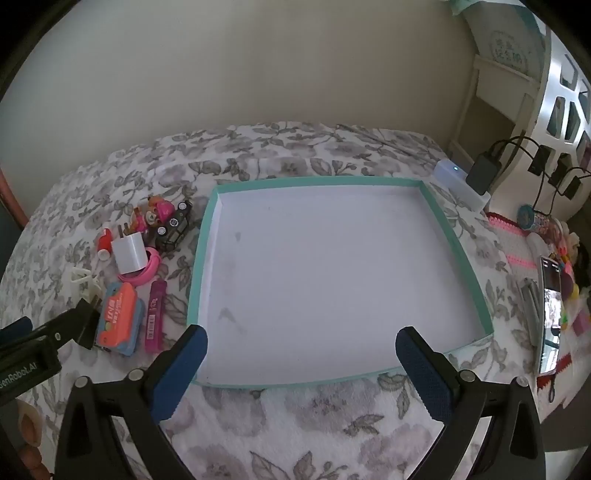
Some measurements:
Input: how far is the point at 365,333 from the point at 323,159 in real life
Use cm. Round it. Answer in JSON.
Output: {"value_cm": 26}
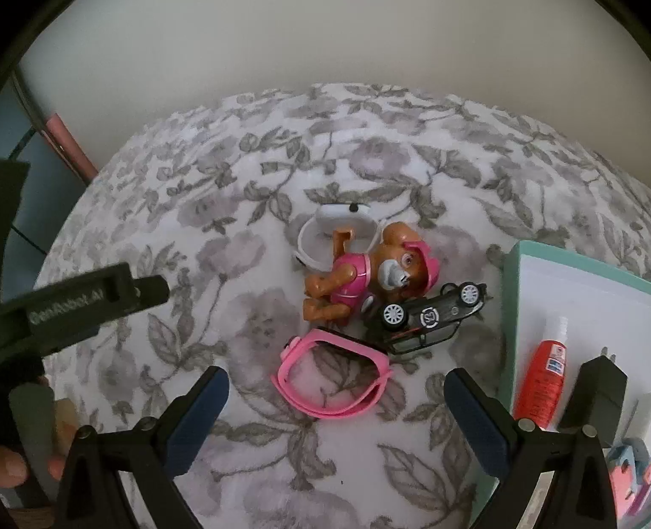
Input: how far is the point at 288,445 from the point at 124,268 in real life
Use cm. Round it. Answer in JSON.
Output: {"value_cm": 13}
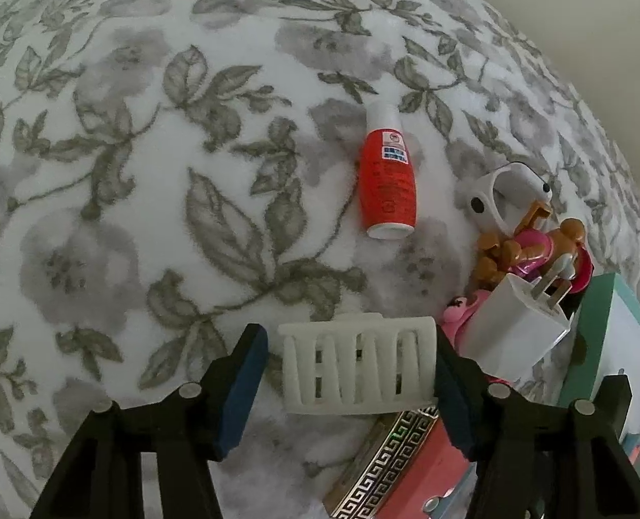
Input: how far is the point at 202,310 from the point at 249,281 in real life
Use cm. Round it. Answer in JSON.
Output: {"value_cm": 2}
